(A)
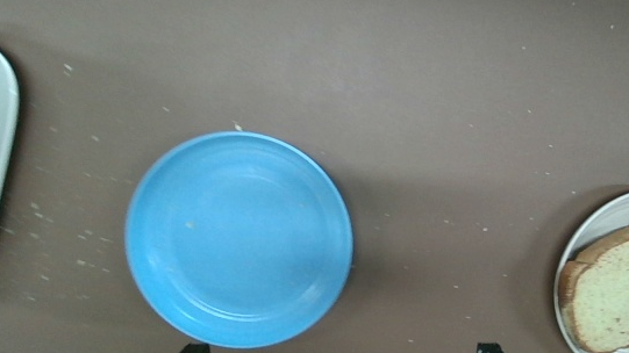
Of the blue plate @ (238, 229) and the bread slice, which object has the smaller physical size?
The bread slice.
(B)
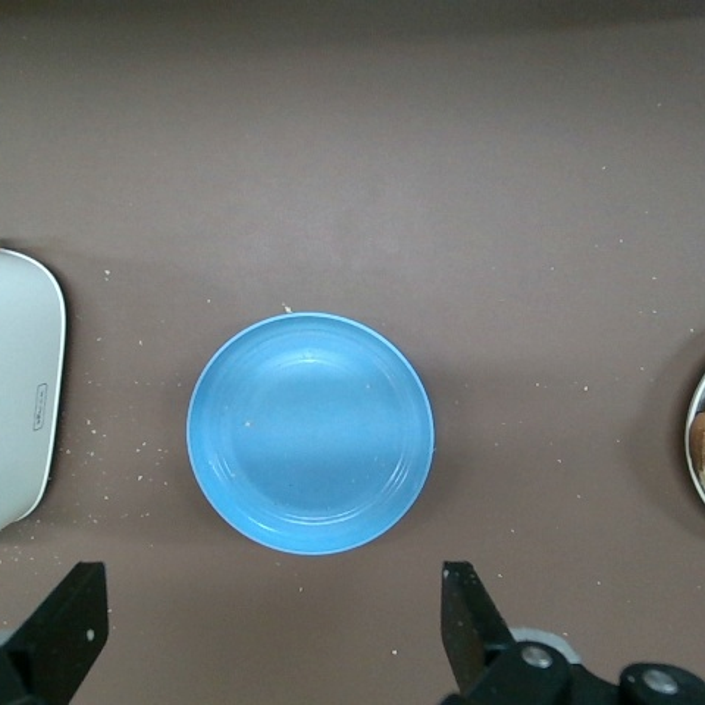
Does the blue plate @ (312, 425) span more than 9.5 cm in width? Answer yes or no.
Yes.
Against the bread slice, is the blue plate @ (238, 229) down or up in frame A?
Up.
